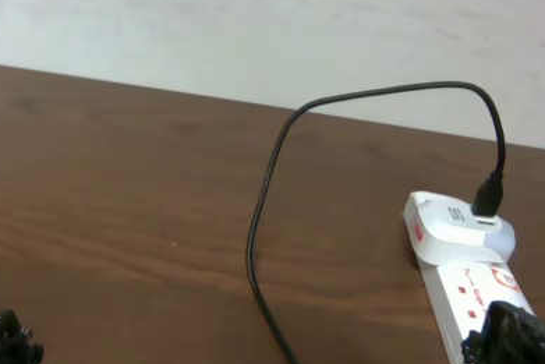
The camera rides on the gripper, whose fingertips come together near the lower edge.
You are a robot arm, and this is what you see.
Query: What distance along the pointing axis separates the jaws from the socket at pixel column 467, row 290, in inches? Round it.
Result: About 7 in along the axis.
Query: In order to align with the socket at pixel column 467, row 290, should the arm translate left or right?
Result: Right, no doubt.
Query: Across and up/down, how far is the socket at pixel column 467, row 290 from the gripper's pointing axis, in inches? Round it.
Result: It's 6 in right and 5 in down.
